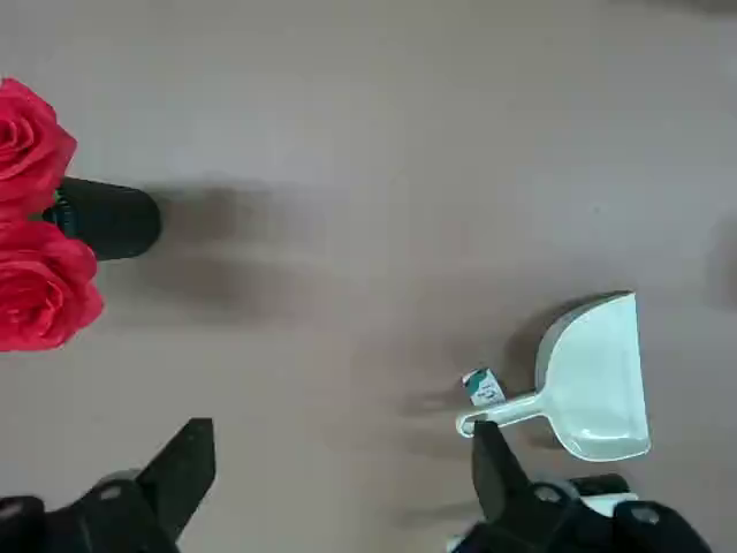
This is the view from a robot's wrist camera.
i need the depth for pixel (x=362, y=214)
612 millimeters
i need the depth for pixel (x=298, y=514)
662 millimeters
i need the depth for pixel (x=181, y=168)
602 millimeters
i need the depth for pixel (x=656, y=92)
595 millimeters
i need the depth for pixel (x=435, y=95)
591 millimeters
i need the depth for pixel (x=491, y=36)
581 millimeters
